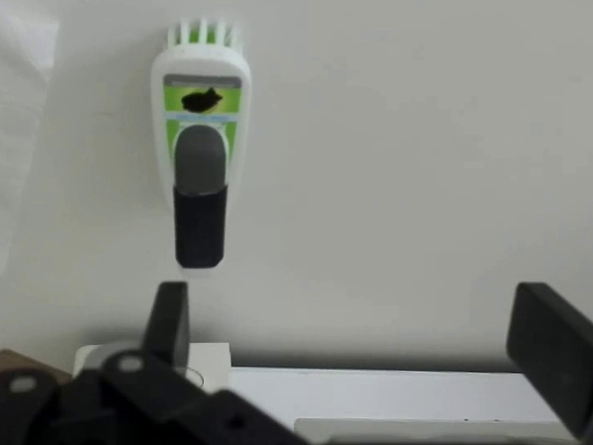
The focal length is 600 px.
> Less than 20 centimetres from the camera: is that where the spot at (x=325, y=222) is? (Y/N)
N
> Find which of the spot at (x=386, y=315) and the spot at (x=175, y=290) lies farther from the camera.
the spot at (x=386, y=315)
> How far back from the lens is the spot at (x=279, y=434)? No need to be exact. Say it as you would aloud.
nine centimetres
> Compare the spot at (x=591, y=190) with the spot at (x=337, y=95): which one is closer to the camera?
the spot at (x=337, y=95)
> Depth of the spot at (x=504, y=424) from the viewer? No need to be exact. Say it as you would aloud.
forty-four centimetres
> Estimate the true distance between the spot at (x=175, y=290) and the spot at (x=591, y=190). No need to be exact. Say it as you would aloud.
twenty-eight centimetres
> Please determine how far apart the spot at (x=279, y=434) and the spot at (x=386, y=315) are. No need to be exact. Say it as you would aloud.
thirty-four centimetres
